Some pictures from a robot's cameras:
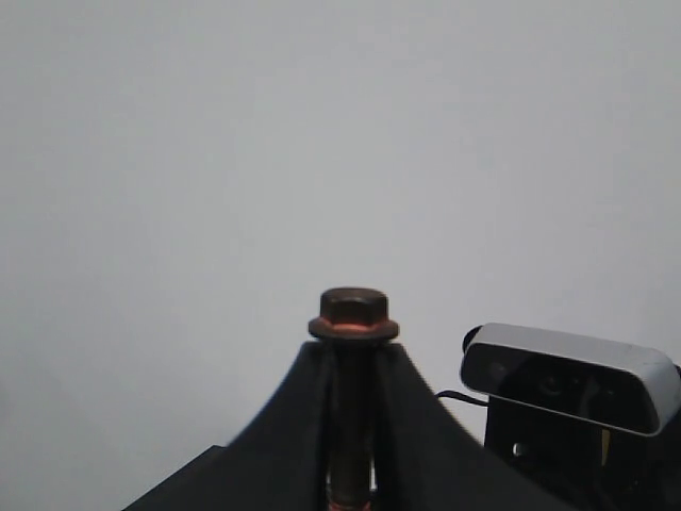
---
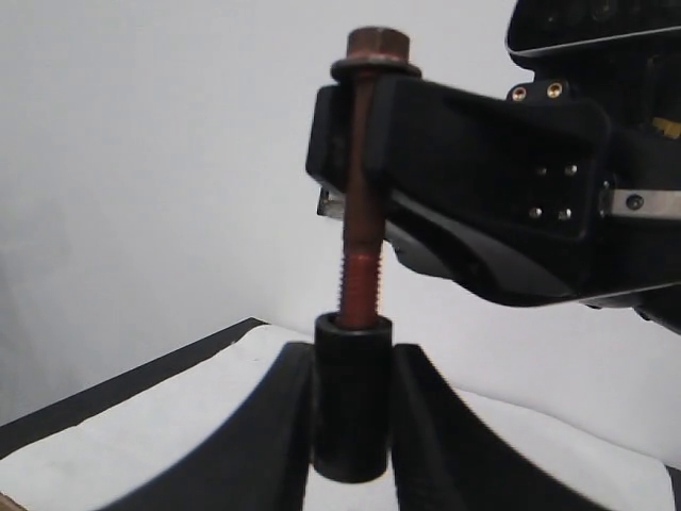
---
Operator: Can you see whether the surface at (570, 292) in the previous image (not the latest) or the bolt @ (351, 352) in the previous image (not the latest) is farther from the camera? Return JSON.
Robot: {"result": "surface at (570, 292) in the previous image (not the latest)"}
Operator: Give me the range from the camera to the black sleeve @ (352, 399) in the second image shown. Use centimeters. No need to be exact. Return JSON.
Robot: {"result_cm": 10}
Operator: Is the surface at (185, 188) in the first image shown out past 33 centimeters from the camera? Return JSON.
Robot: {"result": true}
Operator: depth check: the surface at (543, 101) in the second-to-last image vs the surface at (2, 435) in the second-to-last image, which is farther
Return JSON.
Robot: {"result": "surface at (2, 435) in the second-to-last image"}
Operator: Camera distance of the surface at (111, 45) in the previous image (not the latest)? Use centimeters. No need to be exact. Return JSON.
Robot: {"result_cm": 82}
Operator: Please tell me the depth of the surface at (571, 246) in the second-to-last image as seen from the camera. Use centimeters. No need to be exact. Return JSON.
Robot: {"result_cm": 64}
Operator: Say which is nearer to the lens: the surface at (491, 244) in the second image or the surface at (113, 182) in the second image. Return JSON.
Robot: {"result": "surface at (491, 244) in the second image"}
